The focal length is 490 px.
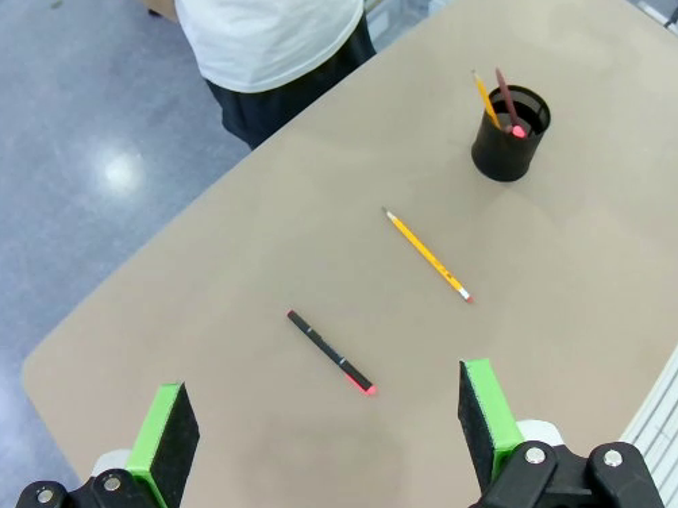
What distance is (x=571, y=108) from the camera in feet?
2.18

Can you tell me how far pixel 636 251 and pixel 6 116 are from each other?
2570 millimetres

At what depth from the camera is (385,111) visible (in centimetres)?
67.6

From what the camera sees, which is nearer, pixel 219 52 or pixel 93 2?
pixel 219 52

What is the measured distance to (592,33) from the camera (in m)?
0.73

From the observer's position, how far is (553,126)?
2.147 ft

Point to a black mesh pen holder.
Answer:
(508, 141)

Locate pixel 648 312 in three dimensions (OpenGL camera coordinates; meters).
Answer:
(0.400, -0.077, -0.543)

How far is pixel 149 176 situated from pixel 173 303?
134.4 centimetres

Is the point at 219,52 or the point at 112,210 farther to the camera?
the point at 112,210

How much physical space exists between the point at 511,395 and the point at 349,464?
7.78 inches

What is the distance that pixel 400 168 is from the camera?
64.0 cm

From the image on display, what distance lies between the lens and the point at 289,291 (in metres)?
0.58

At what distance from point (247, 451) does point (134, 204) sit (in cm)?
144.5

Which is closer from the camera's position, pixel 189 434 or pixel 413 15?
pixel 189 434

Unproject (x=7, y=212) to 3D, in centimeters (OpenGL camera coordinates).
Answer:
(-141.5, 17.2, -175.9)

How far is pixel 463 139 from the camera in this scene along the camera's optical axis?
0.65 meters

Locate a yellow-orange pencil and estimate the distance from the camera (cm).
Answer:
(427,256), 58.7 cm

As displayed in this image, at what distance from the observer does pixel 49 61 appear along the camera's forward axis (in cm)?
208.8
